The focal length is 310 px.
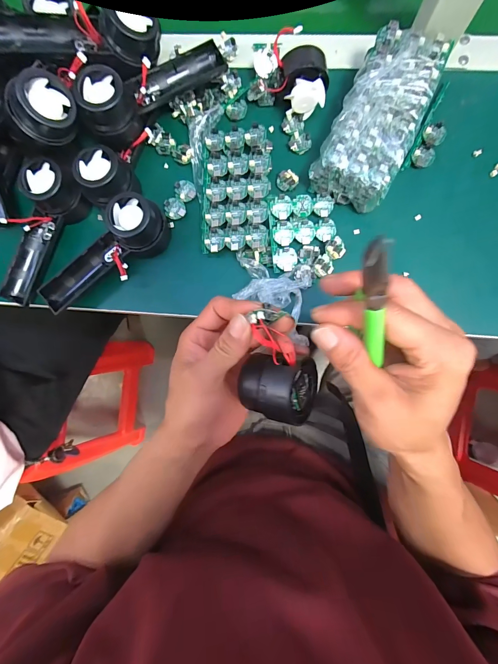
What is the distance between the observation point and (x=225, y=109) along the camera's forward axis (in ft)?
1.155

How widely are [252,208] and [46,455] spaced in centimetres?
61.9

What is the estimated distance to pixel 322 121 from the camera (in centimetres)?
35.3

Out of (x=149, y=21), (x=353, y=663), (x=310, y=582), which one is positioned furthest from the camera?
(x=149, y=21)

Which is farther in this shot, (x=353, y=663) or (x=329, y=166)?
(x=329, y=166)

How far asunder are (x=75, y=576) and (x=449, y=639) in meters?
0.287

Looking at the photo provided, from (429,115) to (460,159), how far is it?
2.31 inches

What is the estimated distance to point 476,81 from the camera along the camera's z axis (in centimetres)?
33.8

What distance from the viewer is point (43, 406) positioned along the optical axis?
1.832ft

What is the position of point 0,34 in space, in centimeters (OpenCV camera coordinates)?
(-22.4, -26.9, 27.7)

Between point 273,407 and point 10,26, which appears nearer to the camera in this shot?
point 273,407

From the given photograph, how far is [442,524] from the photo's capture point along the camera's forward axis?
0.250m

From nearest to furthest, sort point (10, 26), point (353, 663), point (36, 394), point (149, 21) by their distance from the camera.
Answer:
point (353, 663) < point (10, 26) < point (149, 21) < point (36, 394)

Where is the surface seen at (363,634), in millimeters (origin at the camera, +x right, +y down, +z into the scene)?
(70, 187, 189)

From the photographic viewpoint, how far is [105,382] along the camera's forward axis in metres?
1.082

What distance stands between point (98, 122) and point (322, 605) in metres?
0.464

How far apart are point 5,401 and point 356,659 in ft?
1.870

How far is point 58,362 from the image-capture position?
555mm

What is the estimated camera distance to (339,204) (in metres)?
0.345

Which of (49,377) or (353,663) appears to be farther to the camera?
(49,377)

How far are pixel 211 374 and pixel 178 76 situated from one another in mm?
336

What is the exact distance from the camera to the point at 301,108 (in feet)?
1.094

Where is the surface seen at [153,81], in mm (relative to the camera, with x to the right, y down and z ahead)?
(-104, -274, 335)
